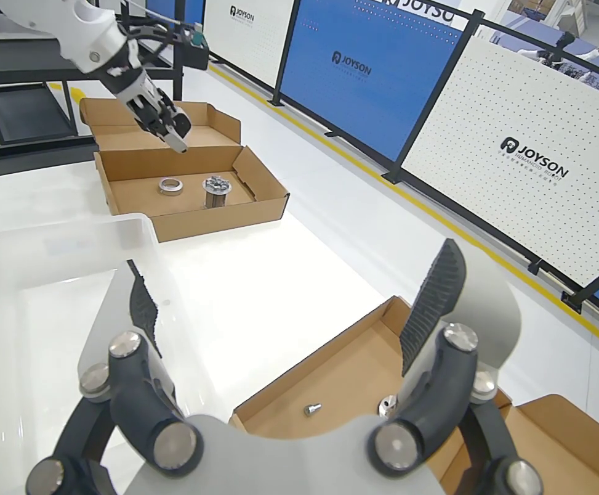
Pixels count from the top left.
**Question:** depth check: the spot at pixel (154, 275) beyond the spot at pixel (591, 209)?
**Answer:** no

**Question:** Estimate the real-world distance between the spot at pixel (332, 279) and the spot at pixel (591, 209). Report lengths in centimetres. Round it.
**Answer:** 155cm

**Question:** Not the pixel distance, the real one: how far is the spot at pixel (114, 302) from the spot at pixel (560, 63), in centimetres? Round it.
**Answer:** 193cm

